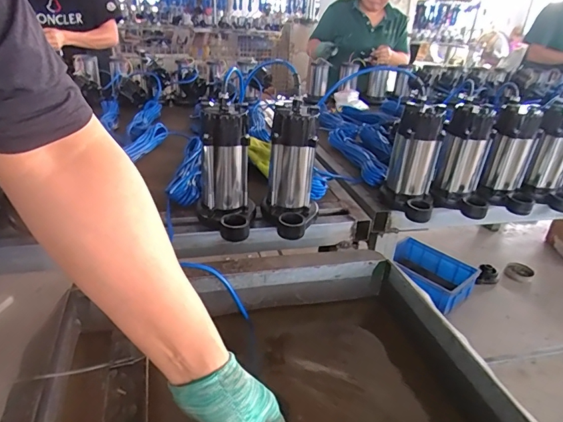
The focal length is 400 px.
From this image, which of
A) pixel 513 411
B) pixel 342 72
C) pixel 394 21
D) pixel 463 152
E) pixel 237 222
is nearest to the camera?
pixel 513 411

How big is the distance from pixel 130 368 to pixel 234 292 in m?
0.234

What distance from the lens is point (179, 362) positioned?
1.237 ft

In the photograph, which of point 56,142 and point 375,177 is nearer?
point 56,142

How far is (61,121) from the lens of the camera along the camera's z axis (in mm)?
312

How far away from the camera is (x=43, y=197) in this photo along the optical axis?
323 millimetres

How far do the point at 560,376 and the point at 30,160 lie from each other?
1.905 meters

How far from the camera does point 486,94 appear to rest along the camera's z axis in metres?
2.187

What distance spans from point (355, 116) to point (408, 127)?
785 mm

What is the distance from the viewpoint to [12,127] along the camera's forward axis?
0.932ft

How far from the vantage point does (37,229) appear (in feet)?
1.116

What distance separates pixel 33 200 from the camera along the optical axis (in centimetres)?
32.4

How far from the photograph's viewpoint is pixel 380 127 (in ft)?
4.462

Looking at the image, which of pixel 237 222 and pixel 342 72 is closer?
pixel 237 222

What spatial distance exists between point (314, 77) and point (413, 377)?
66.18 inches

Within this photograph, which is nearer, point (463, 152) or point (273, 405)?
point (273, 405)

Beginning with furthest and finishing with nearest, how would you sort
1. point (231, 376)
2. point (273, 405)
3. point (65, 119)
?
point (273, 405) → point (231, 376) → point (65, 119)

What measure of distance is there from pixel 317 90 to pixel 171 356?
1882mm

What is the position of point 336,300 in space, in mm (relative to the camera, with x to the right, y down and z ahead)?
(110, 177, 798)

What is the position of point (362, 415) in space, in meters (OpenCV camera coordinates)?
(0.117, 0.294, 0.579)

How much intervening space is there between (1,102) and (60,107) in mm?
50

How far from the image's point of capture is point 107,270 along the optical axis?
0.344m

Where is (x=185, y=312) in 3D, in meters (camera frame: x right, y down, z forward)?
(-0.090, 0.094, 0.373)
